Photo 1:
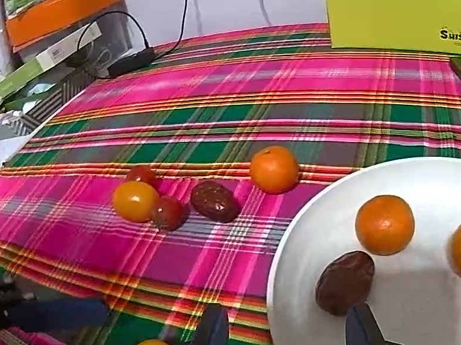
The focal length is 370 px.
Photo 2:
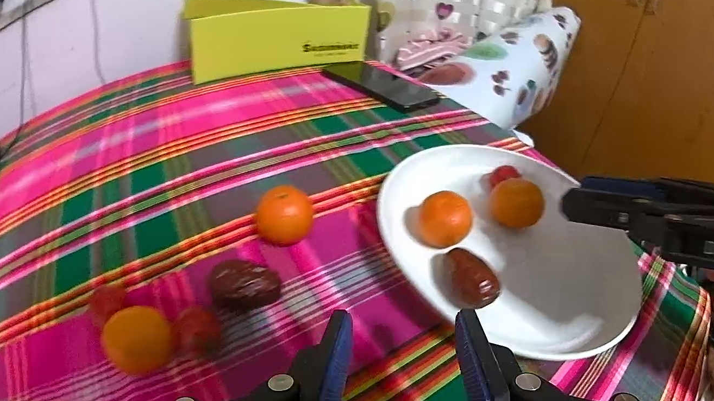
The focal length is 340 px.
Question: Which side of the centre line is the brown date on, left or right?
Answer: right

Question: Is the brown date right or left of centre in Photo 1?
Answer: right

